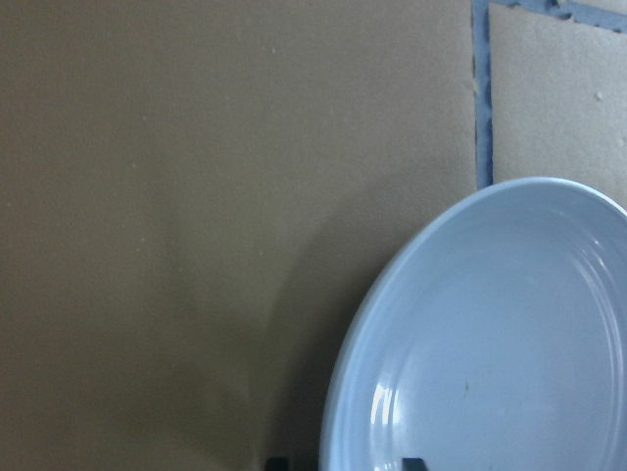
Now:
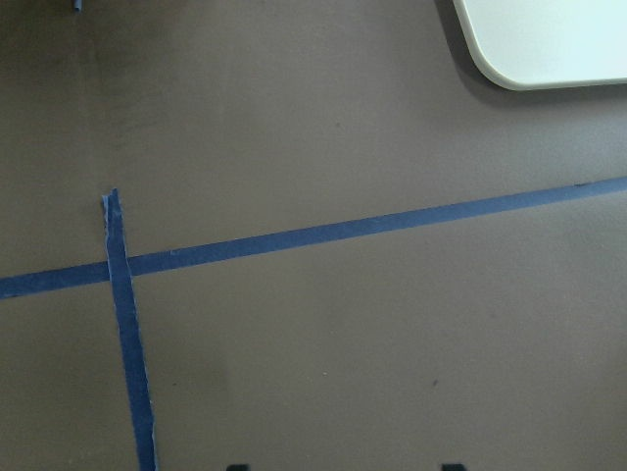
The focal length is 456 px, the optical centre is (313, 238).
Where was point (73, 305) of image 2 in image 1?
out of view
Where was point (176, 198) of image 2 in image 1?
out of view
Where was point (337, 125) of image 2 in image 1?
out of view
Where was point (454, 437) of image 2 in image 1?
out of view
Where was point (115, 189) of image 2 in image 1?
out of view
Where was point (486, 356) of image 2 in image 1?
out of view
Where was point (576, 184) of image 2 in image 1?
out of view
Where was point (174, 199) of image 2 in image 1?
out of view
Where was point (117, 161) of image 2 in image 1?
out of view
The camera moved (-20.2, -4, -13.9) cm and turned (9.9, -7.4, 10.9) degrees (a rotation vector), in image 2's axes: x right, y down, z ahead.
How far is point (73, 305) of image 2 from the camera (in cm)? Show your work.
Match in image 1: out of view, so can't triangulate
Estimated depth: about 21.8 cm
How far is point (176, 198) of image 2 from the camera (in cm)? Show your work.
Match in image 1: out of view, so can't triangulate
Estimated depth: about 24.2 cm
